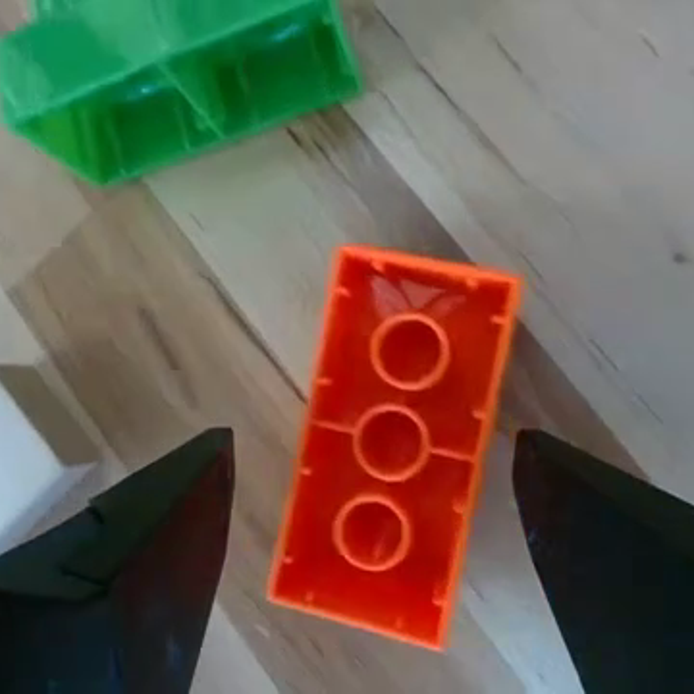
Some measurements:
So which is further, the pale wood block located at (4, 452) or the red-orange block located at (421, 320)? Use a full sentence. Ranking the pale wood block located at (4, 452) and the red-orange block located at (421, 320) by depth, the farther comes out as the pale wood block.
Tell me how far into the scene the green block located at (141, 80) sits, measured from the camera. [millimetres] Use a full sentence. The green block located at (141, 80) appears at a camera distance of 113 mm.
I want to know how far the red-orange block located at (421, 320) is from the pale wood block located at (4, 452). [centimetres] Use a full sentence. Between the red-orange block located at (421, 320) and the pale wood block located at (4, 452), the distance is 9.1 cm.
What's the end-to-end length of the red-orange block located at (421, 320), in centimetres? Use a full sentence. Tip to tip, the red-orange block located at (421, 320) measures about 6.3 cm.
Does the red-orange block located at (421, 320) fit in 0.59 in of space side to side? no
